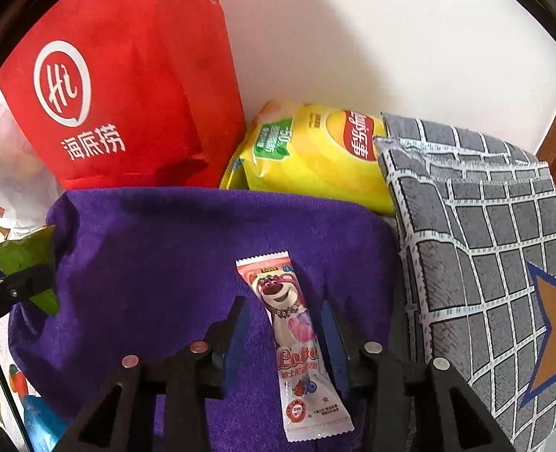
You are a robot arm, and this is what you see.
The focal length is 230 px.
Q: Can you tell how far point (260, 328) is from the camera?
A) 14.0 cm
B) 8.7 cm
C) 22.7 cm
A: A) 14.0 cm
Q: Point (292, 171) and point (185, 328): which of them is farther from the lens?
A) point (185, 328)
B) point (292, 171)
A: B) point (292, 171)
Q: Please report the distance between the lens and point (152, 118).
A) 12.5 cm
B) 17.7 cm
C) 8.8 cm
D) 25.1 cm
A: A) 12.5 cm
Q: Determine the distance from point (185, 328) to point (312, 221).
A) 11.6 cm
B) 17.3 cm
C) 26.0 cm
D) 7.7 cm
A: A) 11.6 cm
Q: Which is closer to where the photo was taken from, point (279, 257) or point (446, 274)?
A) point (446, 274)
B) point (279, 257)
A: A) point (446, 274)
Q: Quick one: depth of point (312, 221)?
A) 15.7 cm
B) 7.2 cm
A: A) 15.7 cm
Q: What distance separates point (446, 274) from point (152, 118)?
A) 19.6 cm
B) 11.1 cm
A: A) 19.6 cm
